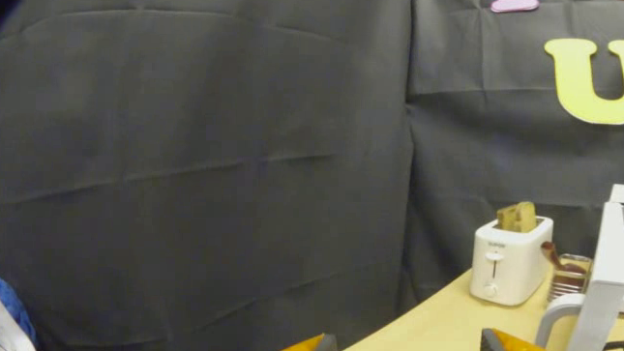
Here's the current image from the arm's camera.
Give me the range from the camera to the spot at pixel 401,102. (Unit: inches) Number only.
39.9
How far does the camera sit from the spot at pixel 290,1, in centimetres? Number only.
75.4
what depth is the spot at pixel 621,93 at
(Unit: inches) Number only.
21.5
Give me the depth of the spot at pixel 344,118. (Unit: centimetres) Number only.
88.2
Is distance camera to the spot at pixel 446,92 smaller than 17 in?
no
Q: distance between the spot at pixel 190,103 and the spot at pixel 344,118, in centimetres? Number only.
44.4
